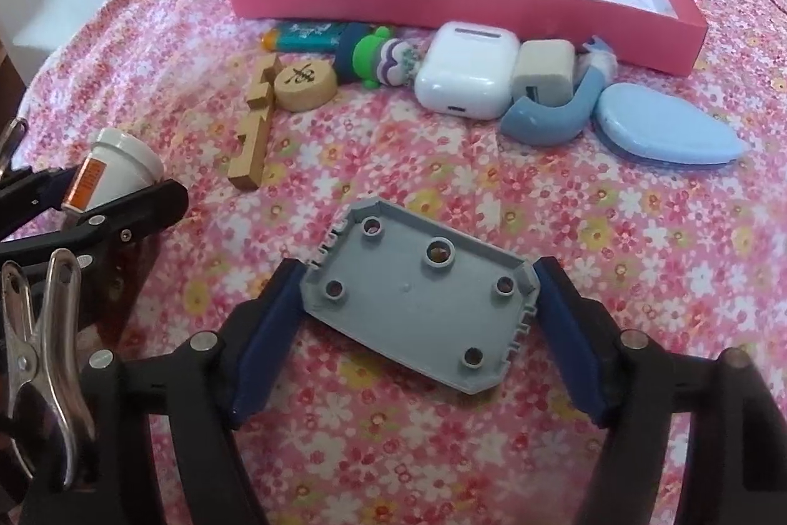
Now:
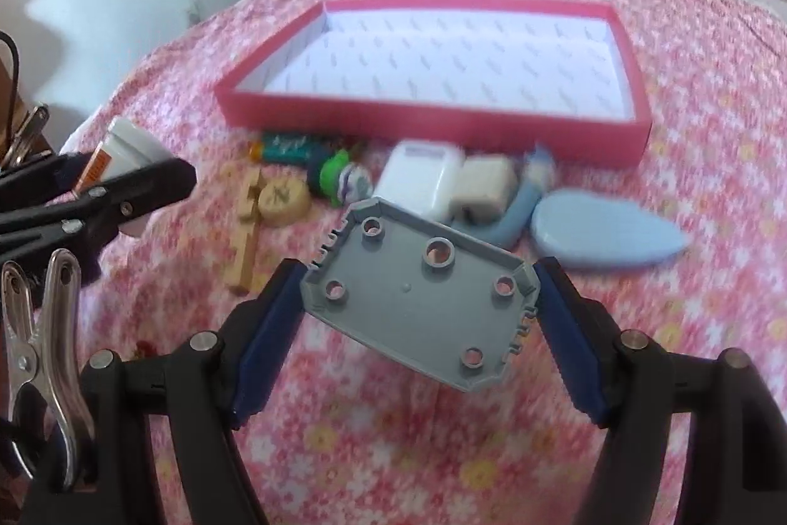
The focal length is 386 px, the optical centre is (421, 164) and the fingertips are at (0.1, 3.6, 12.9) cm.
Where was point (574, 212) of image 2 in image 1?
[640, 105]
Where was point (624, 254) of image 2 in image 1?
[691, 152]
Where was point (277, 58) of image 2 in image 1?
out of view
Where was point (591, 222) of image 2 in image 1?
[657, 117]
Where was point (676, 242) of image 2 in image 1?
[736, 148]
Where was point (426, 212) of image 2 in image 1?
[482, 90]
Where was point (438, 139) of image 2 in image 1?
[487, 24]
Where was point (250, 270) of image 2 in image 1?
[262, 161]
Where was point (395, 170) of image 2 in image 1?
[444, 47]
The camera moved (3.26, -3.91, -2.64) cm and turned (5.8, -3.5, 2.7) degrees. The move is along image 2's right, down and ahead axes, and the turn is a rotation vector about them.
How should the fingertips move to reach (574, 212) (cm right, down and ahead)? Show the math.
In image 1: (640, 105)
Lens distortion: too large to triangulate
Depth by eye ~ 17.1 cm
Right of the camera ~ 7.2 cm
Down from the camera ~ 2.3 cm
Offset = (right, down, depth) - fingertips = (7.2, 2.3, 17.1) - (0.1, 3.6, 12.9) = (7.1, -1.3, 4.2) cm
If I closed now, would that point be between the fingertips? no
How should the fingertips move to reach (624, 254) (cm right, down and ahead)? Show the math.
In image 1: (691, 152)
Lens distortion: too large to triangulate
Depth by eye ~ 15.4 cm
Right of the camera ~ 9.2 cm
Down from the camera ~ 4.1 cm
Offset = (right, down, depth) - fingertips = (9.2, 4.1, 15.4) - (0.1, 3.6, 12.9) = (9.1, 0.5, 2.5) cm
If I closed now, would that point be between the fingertips? no
